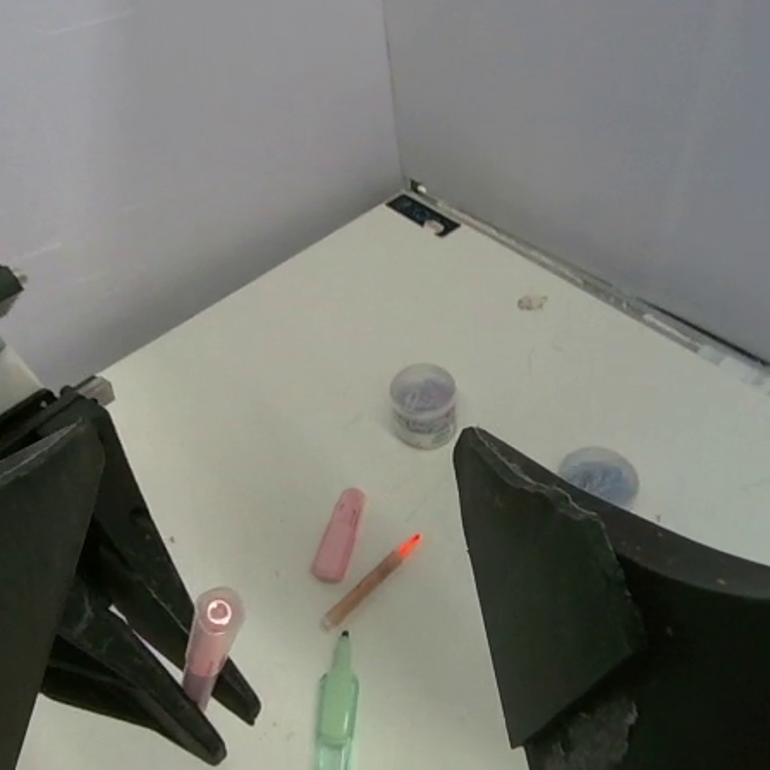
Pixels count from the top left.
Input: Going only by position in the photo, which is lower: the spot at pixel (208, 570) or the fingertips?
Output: the spot at pixel (208, 570)
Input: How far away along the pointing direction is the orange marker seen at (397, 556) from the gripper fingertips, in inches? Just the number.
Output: 5.8
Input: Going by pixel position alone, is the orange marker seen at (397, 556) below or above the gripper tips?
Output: below
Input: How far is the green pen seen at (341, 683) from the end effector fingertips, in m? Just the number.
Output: 0.401
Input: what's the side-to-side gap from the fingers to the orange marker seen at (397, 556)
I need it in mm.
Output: right 81
